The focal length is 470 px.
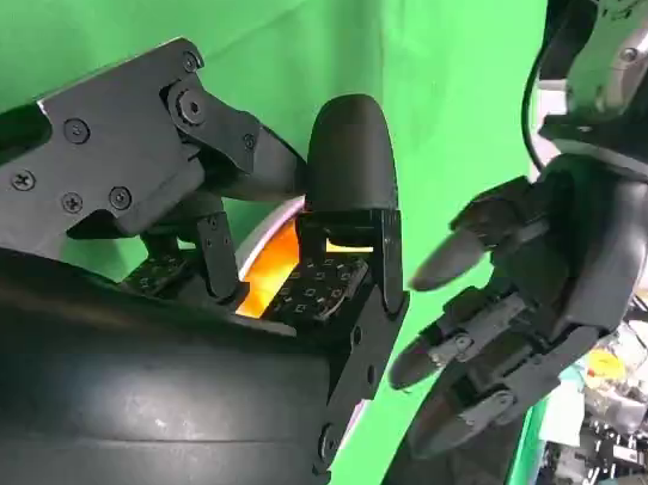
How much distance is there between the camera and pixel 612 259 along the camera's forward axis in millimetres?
192

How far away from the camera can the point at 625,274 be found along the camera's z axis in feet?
0.63

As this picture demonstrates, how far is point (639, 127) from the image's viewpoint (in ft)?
0.61

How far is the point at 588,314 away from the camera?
0.20 meters

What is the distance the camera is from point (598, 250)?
0.19m
